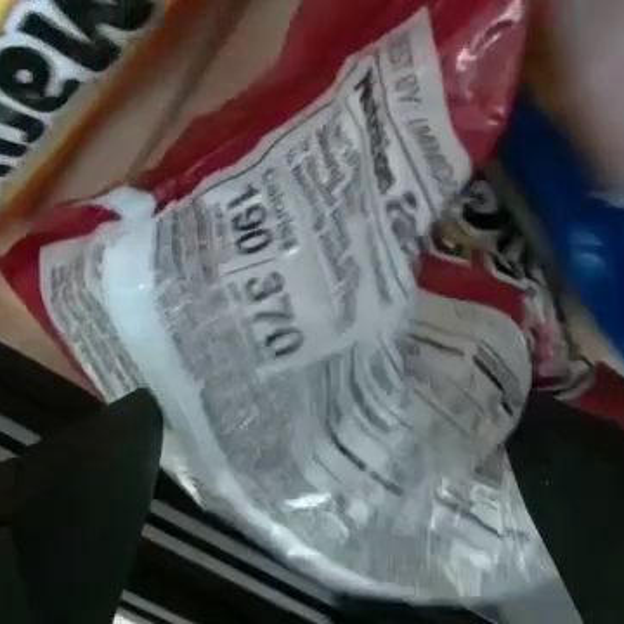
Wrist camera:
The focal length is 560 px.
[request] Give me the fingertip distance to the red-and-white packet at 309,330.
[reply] 1.3 in
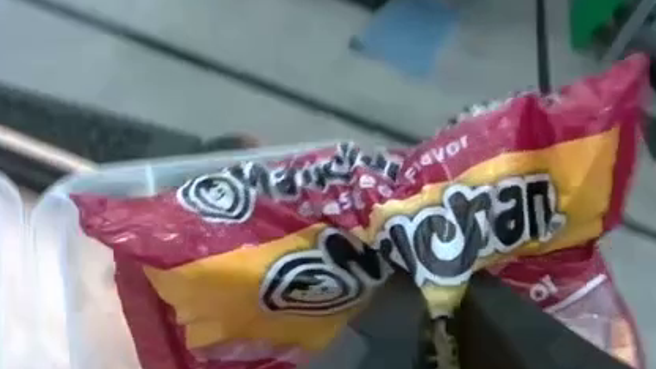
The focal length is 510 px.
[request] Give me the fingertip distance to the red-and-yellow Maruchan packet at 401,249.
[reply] 0.7 in
